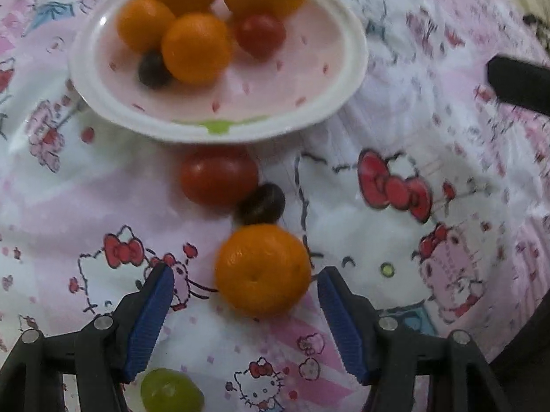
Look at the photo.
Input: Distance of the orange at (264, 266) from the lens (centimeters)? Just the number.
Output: 11.4
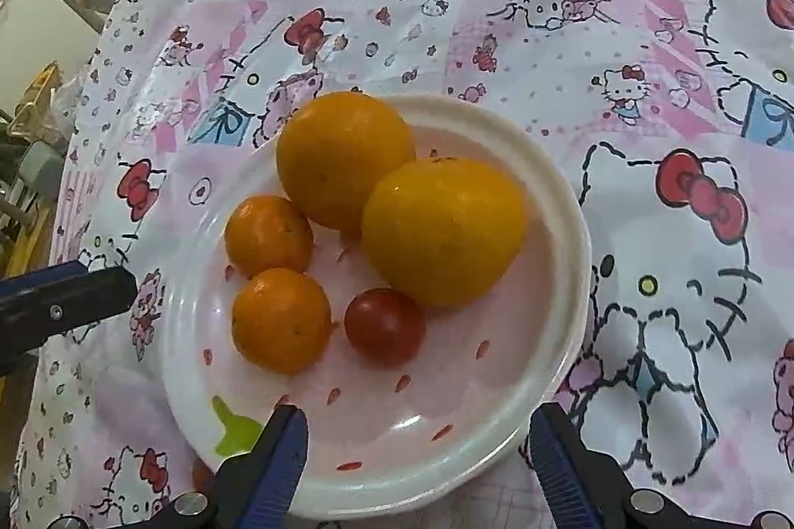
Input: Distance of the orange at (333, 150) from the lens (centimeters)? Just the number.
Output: 18.3
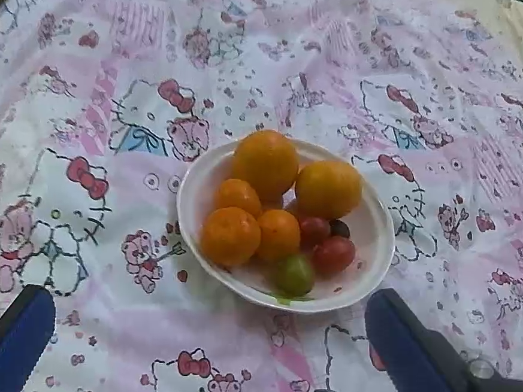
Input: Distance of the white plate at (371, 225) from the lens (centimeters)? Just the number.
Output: 32.6
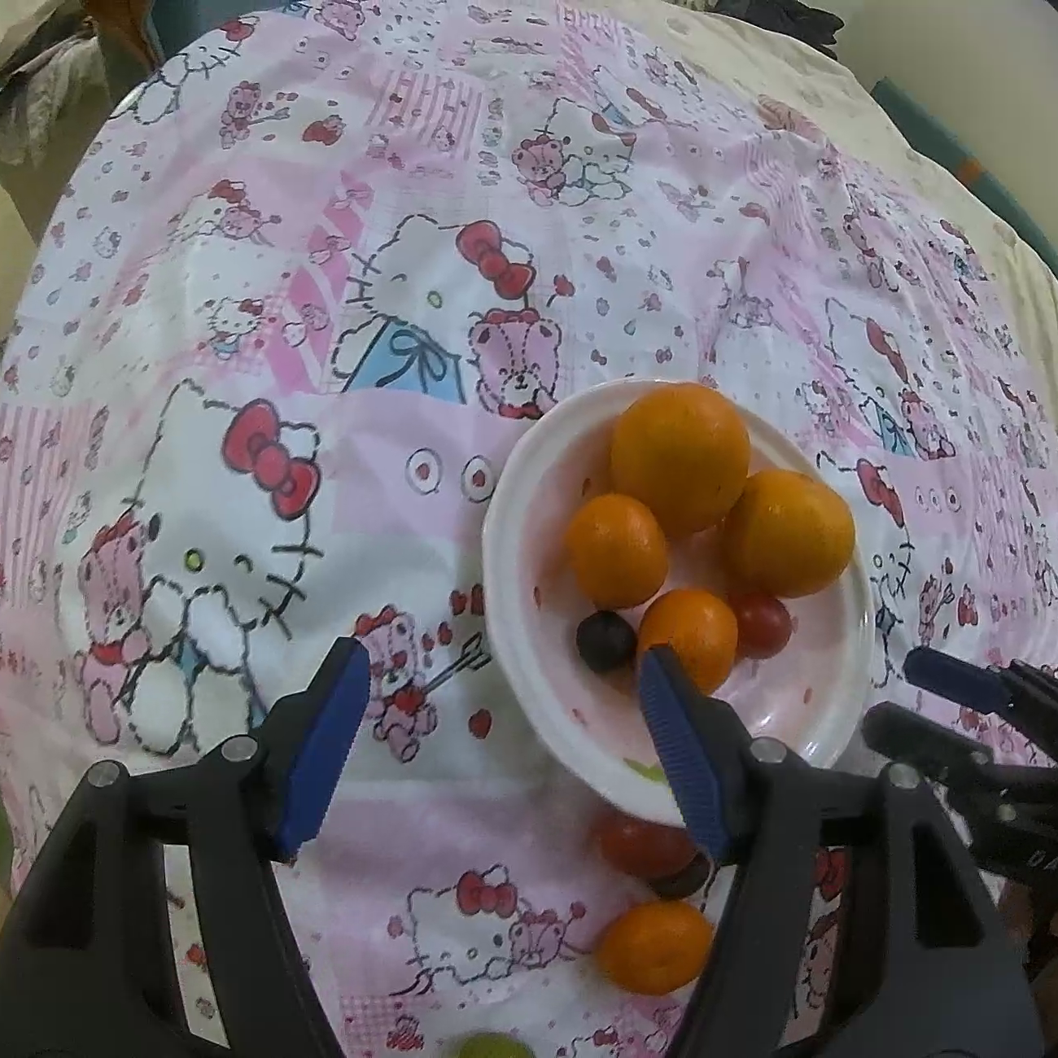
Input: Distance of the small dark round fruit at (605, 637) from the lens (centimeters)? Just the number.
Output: 18.0
